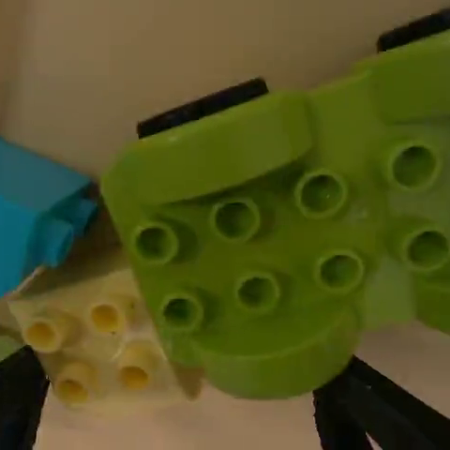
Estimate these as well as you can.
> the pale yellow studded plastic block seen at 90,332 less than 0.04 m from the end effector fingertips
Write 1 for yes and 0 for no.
1
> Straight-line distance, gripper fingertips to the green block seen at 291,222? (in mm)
50 mm in a straight line.
